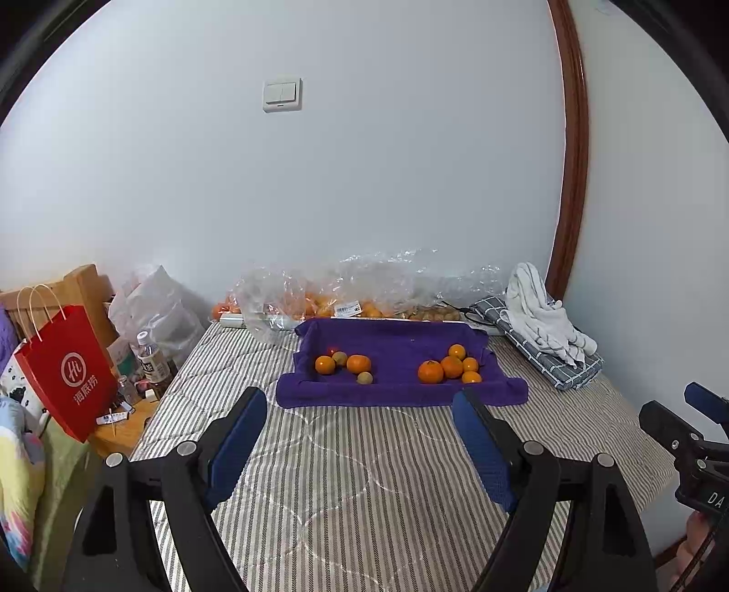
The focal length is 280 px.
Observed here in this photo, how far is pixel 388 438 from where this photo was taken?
1.140 feet

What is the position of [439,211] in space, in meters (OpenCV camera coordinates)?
(0.194, -0.255, 0.635)

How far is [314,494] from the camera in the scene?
26.3 cm

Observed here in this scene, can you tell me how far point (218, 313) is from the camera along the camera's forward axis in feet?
1.90

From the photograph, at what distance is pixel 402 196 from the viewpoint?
0.61 meters

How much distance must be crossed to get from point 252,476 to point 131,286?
646 mm

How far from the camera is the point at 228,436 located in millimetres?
78

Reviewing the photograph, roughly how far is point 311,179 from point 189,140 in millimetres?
339

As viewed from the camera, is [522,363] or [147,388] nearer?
[522,363]

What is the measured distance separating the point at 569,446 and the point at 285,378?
0.45 metres

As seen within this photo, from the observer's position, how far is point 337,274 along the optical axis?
66.2 centimetres

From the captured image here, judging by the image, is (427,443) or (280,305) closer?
(427,443)

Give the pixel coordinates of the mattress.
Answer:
[346,478]

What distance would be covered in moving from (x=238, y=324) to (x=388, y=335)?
0.32 m

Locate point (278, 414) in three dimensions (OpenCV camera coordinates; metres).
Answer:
(-0.118, 0.142, 0.375)

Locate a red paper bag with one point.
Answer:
[69,374]

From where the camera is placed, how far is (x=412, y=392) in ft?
1.29

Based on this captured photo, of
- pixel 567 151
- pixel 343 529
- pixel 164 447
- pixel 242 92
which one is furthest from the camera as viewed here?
pixel 567 151

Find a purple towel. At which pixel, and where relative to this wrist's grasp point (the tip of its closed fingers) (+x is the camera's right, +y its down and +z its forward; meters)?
[401, 385], offset (0.059, 0.065, 0.259)

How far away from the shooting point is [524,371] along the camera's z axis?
485 millimetres
